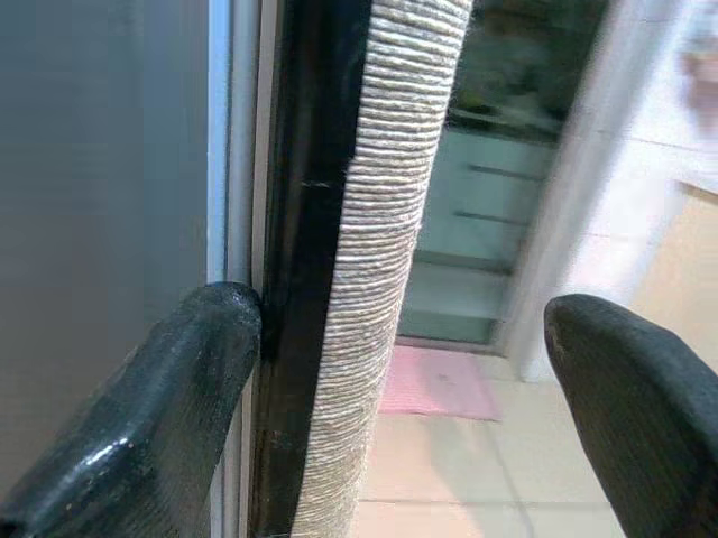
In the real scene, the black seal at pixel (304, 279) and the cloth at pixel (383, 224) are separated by 18 mm, point to point.
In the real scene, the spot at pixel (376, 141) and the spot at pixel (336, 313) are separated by 32 mm, point to point.
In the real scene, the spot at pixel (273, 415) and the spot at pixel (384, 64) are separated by 74 mm, point to point.
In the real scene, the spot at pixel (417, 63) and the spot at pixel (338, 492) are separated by 97 mm, point to point.
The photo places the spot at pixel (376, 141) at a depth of 72 mm.
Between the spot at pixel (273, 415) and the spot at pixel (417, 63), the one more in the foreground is the spot at pixel (417, 63).
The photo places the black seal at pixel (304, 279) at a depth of 83 mm.
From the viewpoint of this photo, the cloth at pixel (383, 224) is 79 mm away.
